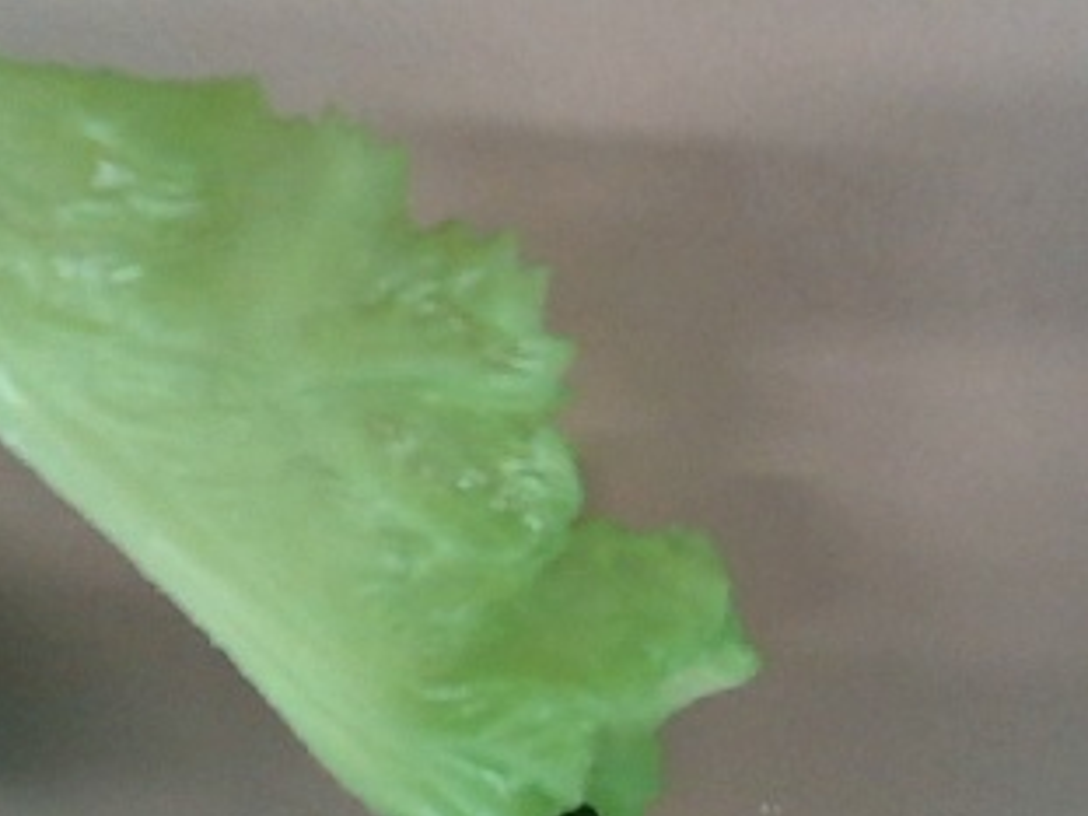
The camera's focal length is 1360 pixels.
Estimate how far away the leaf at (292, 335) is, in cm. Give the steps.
Real size ≈ 4.0 cm
Endpoints: (95, 526), (415, 218)
Size in pixels = √((415 - 95)² + (526 - 218)²) = 444 px
Depth = focal length × real size / size in pixels = 1360 × 4.0 / 444 = 12.3 cm
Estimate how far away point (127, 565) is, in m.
0.196
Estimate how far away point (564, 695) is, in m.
0.131
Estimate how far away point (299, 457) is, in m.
0.118
